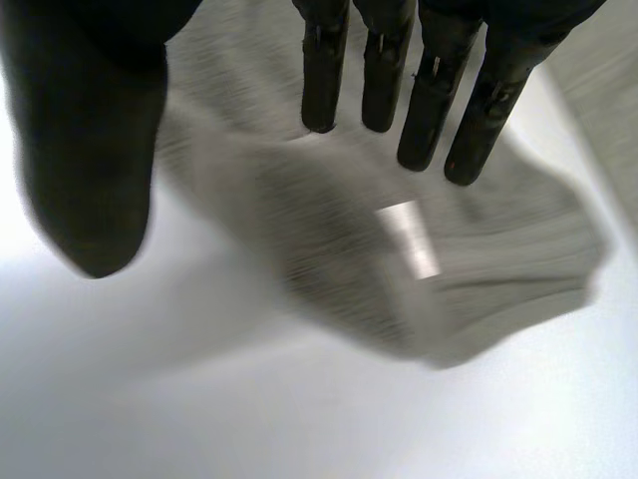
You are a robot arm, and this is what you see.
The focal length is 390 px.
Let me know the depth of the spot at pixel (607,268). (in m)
0.471
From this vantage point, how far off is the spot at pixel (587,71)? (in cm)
56.9
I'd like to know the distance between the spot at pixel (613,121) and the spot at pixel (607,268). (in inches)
8.9
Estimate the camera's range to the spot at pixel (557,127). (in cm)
56.7
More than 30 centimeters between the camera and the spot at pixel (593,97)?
yes
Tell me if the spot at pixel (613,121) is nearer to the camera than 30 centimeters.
no
